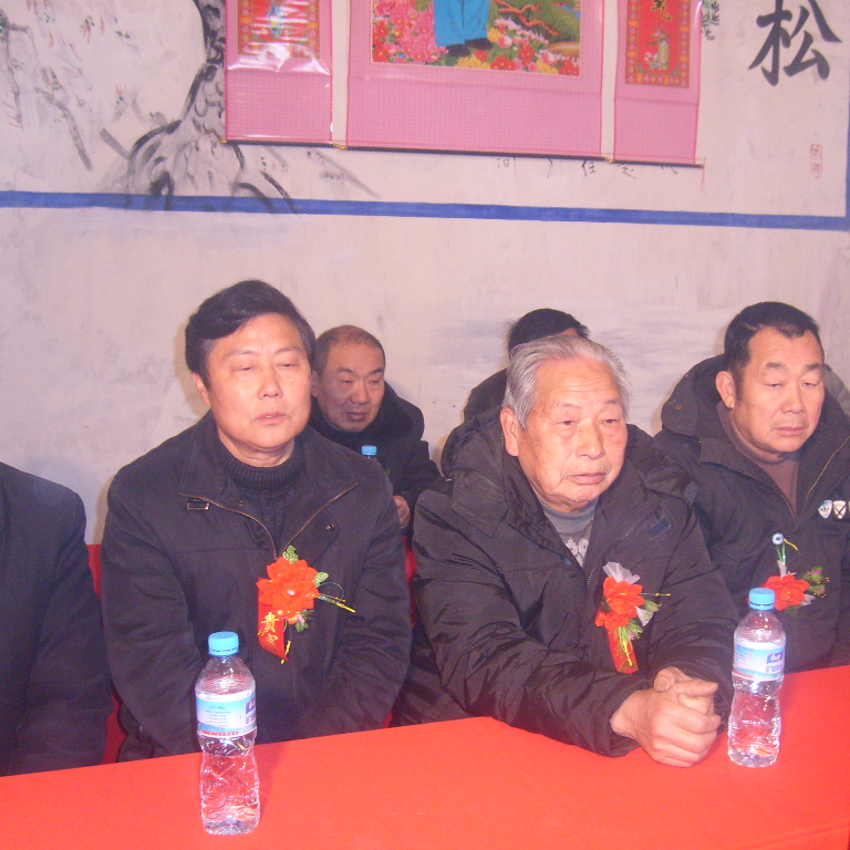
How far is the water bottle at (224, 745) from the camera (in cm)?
124.0
